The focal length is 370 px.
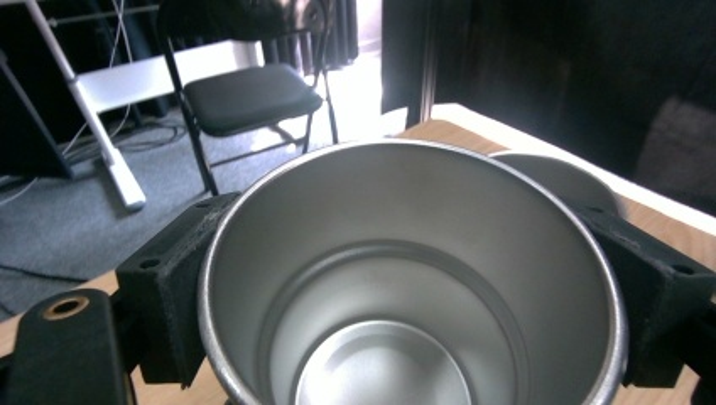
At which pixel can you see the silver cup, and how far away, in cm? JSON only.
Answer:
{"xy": [414, 279], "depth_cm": 10.6}

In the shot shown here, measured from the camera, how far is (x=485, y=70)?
1.414 m

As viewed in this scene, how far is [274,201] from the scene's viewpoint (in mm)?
83

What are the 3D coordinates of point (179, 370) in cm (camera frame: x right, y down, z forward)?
(-3.4, 3.2, 6.8)

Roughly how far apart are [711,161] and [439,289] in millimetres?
1222

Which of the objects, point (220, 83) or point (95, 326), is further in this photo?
point (220, 83)

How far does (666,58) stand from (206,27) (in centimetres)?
117.4

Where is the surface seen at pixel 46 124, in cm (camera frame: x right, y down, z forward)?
(-133.0, -33.7, 155.0)

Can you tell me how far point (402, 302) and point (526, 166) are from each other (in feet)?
0.520

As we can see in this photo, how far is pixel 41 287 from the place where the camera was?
1.123m

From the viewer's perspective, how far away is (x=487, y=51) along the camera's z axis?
1.377 m

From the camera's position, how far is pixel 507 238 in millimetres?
89

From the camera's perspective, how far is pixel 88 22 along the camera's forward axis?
5.169ft

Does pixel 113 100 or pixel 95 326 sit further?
pixel 113 100

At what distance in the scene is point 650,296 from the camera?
2.57 inches

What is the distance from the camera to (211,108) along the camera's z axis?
40.59 inches

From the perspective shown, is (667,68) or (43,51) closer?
(667,68)

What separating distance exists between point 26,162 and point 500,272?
1.743 m
